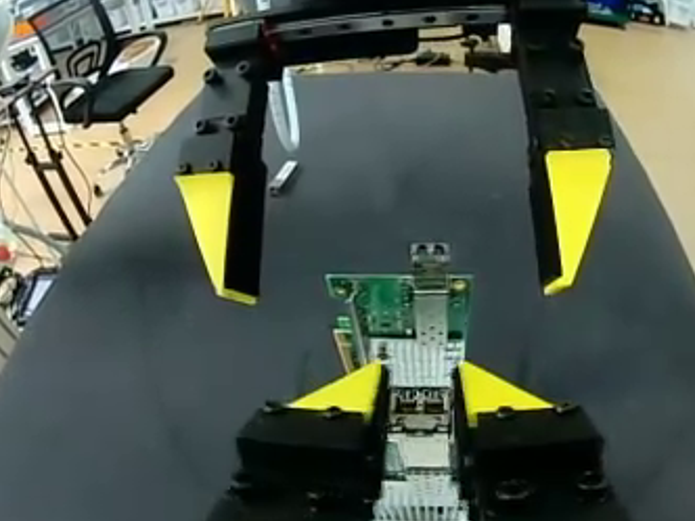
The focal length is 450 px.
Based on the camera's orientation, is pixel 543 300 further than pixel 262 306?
No

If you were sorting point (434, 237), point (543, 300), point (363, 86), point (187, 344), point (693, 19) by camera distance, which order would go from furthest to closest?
1. point (693, 19)
2. point (363, 86)
3. point (434, 237)
4. point (187, 344)
5. point (543, 300)

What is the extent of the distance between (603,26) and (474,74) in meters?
3.198

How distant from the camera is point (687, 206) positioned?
1.325 m

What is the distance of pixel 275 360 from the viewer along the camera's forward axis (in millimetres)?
345

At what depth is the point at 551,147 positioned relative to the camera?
0.102 m

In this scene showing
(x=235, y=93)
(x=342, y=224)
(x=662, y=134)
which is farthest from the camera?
(x=662, y=134)

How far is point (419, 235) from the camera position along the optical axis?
1.364 feet

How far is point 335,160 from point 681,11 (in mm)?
4256

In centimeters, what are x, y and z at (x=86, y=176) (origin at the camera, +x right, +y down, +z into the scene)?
(-145.9, -39.8, 210.7)

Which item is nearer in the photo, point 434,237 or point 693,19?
point 434,237

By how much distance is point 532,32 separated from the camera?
116 millimetres

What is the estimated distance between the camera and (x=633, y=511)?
208 mm

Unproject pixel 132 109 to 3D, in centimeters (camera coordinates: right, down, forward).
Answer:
(-88.4, -55.8, 155.3)

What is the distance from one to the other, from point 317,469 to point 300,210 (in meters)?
0.406

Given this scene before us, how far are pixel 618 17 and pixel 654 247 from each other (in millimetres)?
3575

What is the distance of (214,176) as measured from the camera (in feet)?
0.426

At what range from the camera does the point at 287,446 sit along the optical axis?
2.97 inches

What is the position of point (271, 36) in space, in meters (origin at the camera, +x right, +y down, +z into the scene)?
(-0.031, -0.081, 0.148)

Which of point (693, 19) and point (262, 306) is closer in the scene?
point (262, 306)

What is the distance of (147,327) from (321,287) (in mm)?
171

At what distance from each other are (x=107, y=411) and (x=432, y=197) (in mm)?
378

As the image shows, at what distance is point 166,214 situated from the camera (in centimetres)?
50.2
